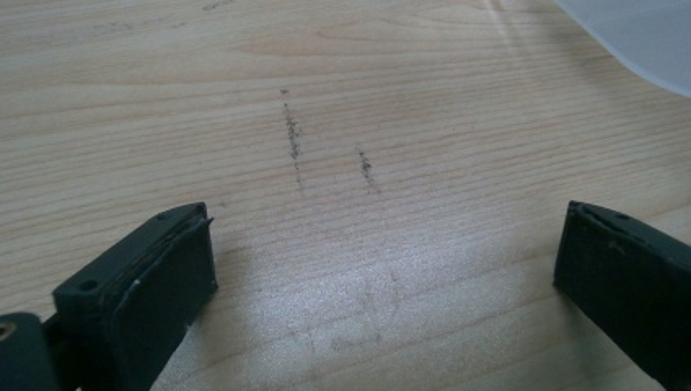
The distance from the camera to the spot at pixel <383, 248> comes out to 0.102 metres.
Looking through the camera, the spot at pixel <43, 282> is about 0.099 metres away.
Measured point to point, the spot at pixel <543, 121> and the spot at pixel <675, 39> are 0.066 metres apart.
